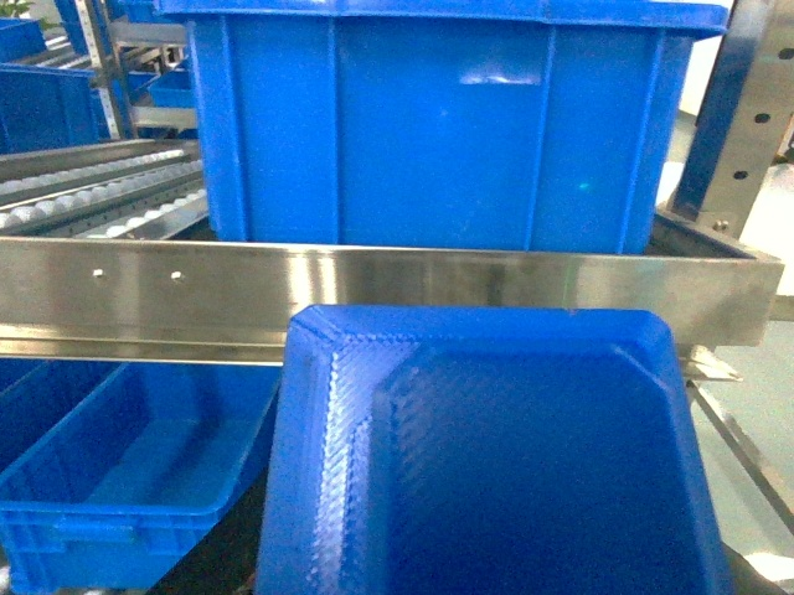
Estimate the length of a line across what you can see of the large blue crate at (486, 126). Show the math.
Real size ~ 31.1 cm
Opposite edges: (200, 126), (671, 126)
Size in the image = 671 - 200 = 471 px
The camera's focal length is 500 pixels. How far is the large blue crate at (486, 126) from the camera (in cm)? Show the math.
Distance = focal length * real size / size in the image = 500 * 31.1 / 471 = 33.0 cm
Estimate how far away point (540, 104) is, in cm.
31.8
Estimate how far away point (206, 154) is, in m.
0.339
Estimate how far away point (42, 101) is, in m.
1.044
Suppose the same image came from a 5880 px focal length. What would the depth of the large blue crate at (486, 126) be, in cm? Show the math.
Distance = focal length * real size / size in the image = 5880 * 31.1 / 471 = 388.3 cm
